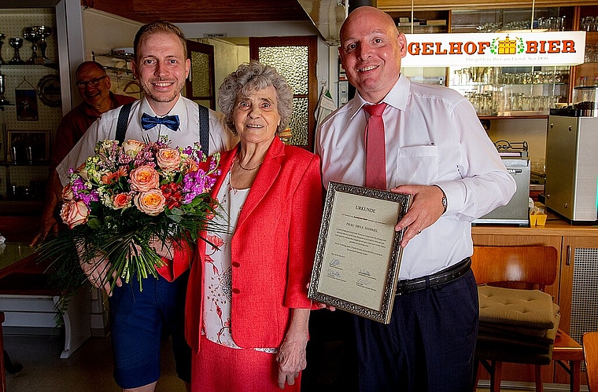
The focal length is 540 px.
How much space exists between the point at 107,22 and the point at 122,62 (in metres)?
0.39

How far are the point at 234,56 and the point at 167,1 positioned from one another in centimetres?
357

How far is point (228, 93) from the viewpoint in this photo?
2033 mm

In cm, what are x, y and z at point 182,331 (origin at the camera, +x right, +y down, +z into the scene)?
(-49, 57, 227)

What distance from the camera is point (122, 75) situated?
5.30 meters

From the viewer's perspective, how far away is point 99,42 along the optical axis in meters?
4.75

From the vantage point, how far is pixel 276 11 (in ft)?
19.1

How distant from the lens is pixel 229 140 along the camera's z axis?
7.63ft

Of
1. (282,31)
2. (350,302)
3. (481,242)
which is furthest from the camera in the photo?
(282,31)

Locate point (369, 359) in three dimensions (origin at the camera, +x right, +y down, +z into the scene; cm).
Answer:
(26, 61, 200)

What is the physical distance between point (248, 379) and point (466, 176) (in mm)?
1100

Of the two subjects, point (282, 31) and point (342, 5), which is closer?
point (342, 5)

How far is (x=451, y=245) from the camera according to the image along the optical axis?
1.95 m

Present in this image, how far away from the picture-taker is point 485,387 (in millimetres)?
3488

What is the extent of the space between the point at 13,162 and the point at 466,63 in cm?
394

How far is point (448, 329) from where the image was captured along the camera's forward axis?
1.94 m

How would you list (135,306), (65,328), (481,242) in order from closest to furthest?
(135,306) → (481,242) → (65,328)

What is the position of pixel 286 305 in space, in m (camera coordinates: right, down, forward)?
(-0.05, 0.39, 1.93)

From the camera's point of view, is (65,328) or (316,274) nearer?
(316,274)

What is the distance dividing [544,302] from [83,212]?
2306mm

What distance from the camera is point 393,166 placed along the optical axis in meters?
1.94

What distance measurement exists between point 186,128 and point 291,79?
4223 millimetres

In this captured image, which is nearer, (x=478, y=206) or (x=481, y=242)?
(x=478, y=206)
